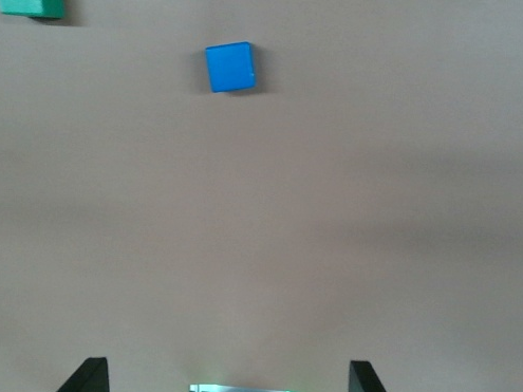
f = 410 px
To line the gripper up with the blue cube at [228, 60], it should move 2.3 cm to the left and 20.7 cm up.
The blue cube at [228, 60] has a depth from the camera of 46.6 cm.
